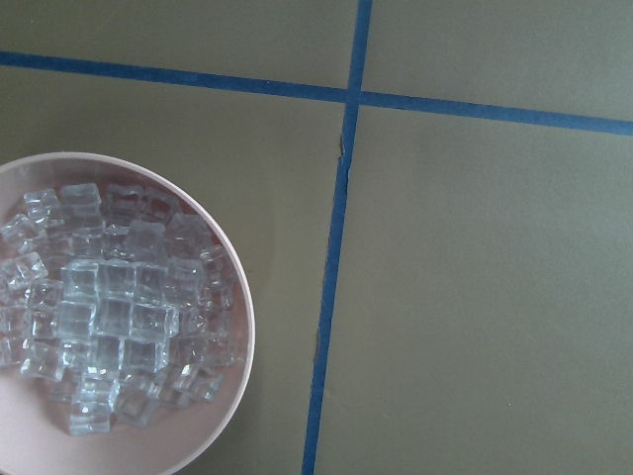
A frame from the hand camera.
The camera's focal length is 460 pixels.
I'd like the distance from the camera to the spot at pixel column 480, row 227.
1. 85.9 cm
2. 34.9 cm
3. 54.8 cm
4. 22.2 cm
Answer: 2.
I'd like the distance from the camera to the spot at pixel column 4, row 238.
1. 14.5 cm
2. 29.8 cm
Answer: 2.
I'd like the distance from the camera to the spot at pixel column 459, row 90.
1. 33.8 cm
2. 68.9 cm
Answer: 1.
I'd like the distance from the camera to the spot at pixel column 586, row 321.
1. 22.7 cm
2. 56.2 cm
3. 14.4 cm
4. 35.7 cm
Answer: 4.
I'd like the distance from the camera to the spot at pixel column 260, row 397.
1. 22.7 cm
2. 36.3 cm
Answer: 2.
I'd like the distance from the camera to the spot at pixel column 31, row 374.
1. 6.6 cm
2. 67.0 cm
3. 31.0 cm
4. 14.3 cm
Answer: 3.
